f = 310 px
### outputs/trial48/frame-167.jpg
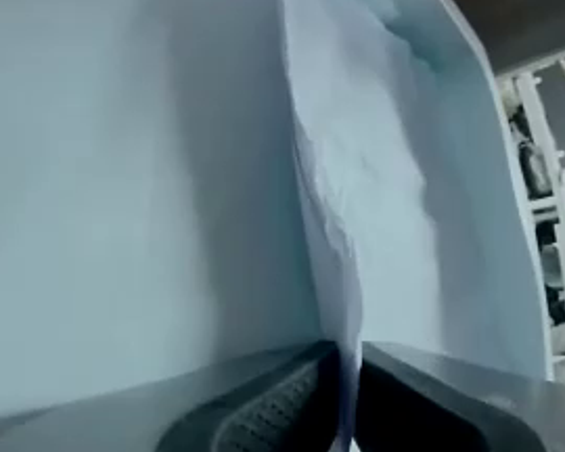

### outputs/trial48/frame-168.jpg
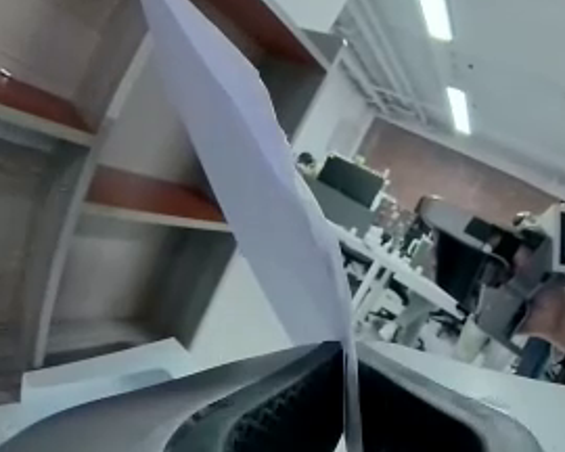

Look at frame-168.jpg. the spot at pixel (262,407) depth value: 7.7 cm
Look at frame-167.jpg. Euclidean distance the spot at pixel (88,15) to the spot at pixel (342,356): 13.1 cm
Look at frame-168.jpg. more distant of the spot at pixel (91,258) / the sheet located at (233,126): the spot at pixel (91,258)
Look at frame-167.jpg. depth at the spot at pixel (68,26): 7.2 cm
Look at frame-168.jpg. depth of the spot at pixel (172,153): 48.0 cm
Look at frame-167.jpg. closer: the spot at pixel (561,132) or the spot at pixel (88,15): the spot at pixel (88,15)
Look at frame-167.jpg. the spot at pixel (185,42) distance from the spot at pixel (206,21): 1.4 cm
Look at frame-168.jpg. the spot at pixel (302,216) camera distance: 11.4 cm
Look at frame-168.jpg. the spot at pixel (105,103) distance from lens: 26.8 cm
